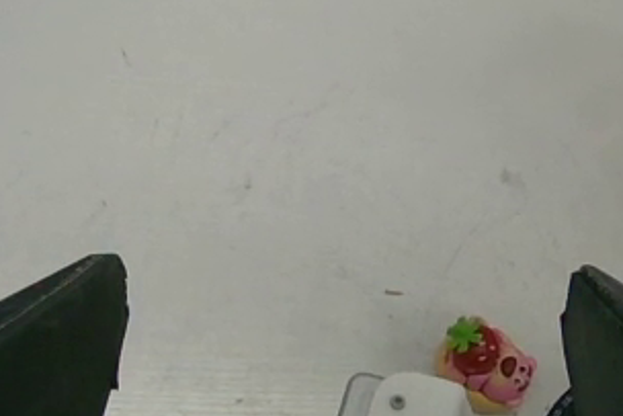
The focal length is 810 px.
Do you know how wide the strawberry is?
A) 0.3in B) 0.6in C) 1.3in
C
Please tell me the depth of the strawberry as seen from the camera.
A) 41.9in B) 19.3in
B
